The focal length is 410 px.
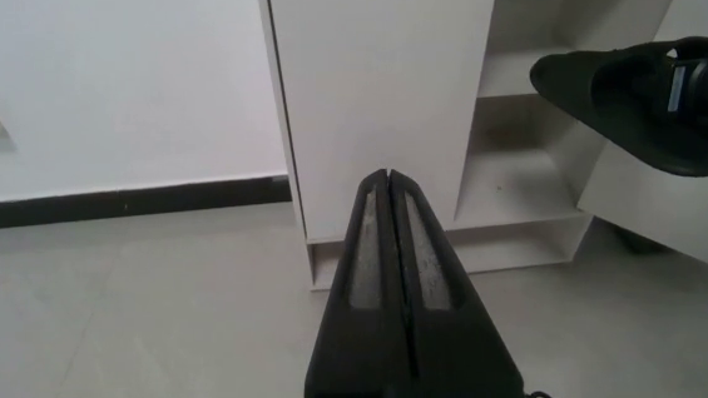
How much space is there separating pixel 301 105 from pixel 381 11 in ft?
0.40

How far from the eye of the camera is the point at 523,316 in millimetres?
627

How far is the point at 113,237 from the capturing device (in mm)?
727

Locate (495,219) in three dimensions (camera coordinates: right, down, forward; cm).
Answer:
(21.1, 3.1, 61.2)

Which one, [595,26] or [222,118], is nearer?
[595,26]

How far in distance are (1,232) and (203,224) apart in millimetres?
369

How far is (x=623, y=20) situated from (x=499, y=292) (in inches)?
16.30

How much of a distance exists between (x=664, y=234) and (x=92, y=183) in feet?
2.91

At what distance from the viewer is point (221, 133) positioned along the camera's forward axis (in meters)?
0.69

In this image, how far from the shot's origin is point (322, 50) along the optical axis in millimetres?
394

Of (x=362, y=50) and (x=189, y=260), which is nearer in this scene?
(x=362, y=50)

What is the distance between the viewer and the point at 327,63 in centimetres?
40.3

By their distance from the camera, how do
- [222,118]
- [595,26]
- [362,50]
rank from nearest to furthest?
[362,50] < [595,26] < [222,118]

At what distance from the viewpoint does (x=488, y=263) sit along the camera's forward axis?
689 millimetres

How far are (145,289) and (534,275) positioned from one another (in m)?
0.64

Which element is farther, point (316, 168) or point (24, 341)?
point (24, 341)

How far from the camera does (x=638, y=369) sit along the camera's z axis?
1.854 ft

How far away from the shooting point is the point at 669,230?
0.52 metres

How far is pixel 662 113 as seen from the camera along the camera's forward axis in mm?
296

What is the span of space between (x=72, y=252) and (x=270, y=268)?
0.35m

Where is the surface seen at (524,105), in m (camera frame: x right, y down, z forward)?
(0.307, -0.169, 0.738)

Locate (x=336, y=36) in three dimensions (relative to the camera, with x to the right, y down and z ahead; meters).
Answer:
(-0.017, -0.154, 0.388)

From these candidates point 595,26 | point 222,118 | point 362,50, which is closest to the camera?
point 362,50
